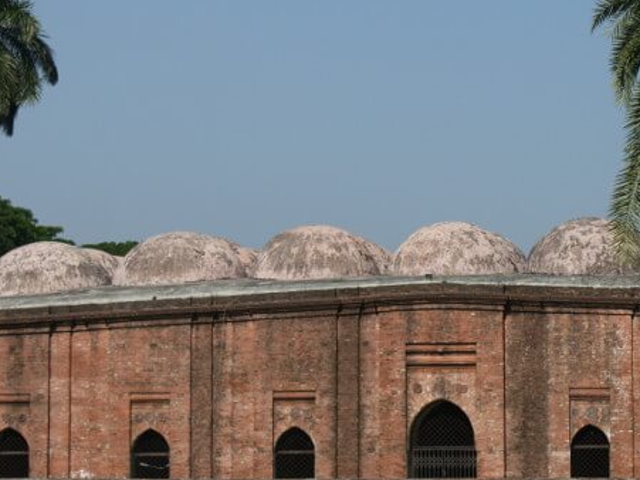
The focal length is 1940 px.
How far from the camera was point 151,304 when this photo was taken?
30.7 m

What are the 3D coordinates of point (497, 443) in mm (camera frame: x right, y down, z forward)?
(2631, 3020, 28676)

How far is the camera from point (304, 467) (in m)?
30.0

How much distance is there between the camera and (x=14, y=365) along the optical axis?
31.8 meters

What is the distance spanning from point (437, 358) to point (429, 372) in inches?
9.7

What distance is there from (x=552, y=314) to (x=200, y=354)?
560cm

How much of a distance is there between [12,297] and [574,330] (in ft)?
31.6

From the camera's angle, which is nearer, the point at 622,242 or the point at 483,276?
the point at 622,242

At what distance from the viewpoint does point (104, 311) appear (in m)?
31.0

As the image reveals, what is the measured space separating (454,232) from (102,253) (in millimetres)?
8342

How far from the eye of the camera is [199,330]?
30.5 meters

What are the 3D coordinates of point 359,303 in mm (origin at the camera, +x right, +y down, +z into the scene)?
(599, 952, 29167)

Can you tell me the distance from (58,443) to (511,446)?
7543mm

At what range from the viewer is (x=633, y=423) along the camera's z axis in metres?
29.0

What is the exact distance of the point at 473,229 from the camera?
32.8m

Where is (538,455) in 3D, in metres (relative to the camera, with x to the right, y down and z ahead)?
(3.26, 3.21, 28.84)

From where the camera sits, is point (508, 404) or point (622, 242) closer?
point (622, 242)

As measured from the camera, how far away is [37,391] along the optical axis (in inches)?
1240

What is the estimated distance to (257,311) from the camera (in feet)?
98.6

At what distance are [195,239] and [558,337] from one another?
8255mm
